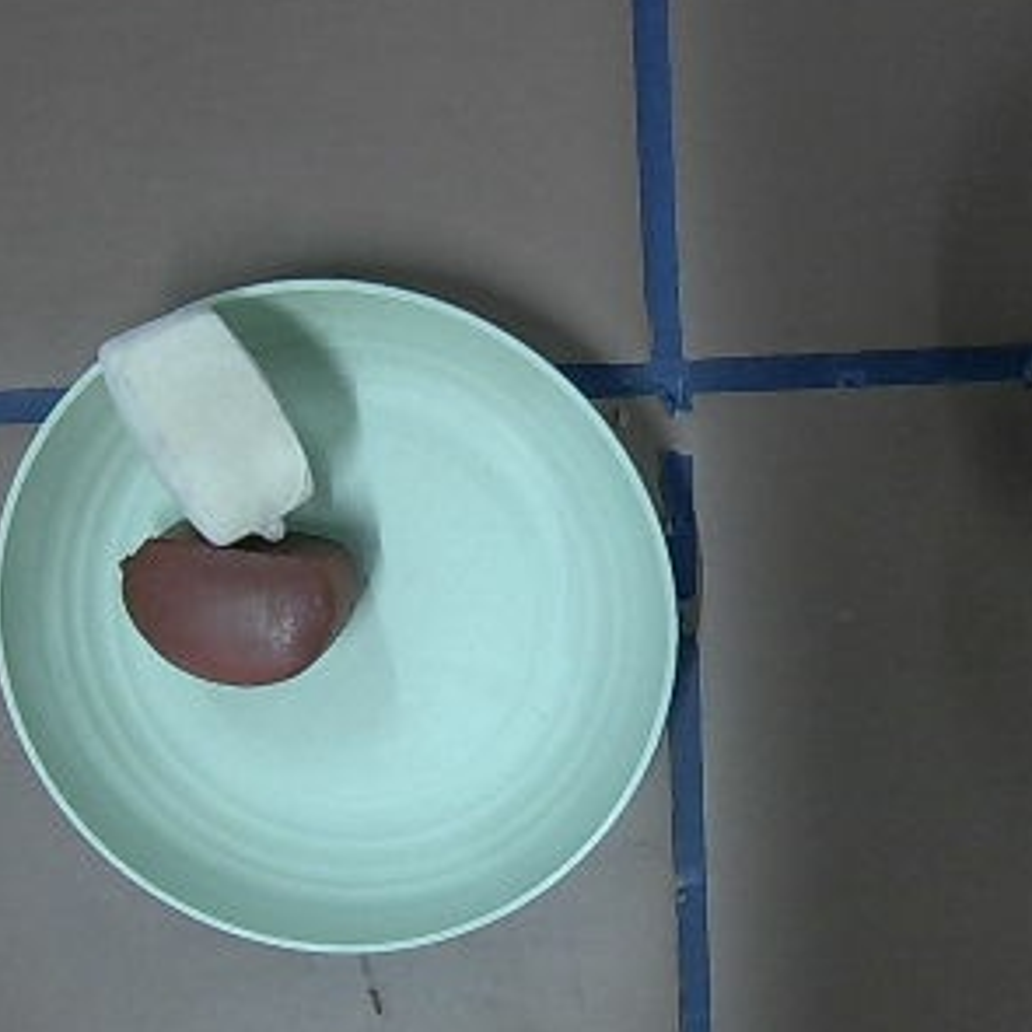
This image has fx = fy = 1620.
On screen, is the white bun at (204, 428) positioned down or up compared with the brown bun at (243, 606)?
up
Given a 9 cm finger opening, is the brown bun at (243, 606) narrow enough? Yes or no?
yes
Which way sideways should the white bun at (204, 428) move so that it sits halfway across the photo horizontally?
right
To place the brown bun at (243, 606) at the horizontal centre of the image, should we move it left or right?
right
